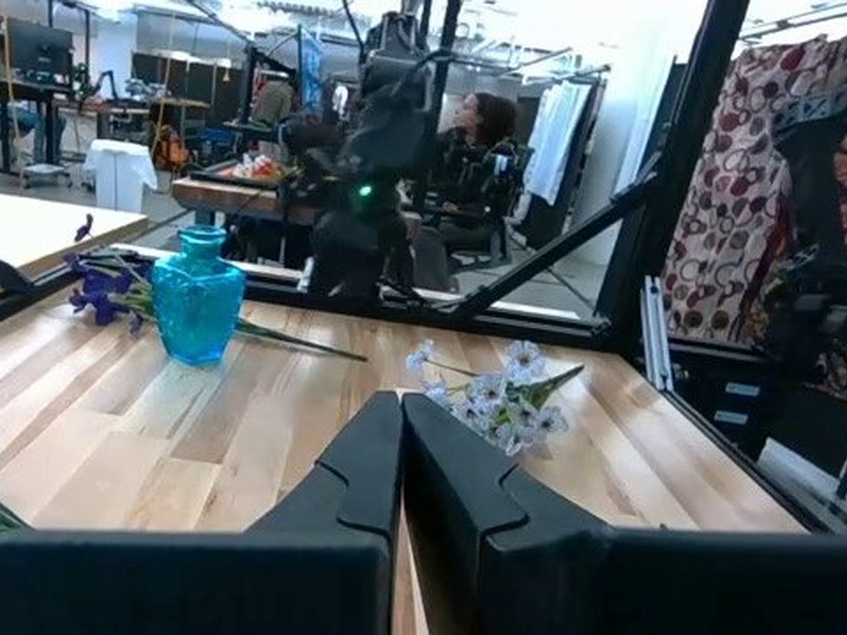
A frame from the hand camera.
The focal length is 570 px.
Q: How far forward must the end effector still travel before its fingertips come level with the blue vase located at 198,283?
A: approximately 15.3 in
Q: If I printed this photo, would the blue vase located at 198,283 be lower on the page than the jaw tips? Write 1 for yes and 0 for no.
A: 0
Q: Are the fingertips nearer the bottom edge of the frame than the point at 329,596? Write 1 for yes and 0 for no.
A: 0
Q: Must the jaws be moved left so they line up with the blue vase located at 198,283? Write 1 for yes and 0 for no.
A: 1
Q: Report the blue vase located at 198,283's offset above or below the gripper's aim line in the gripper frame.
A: down: 3.3 in
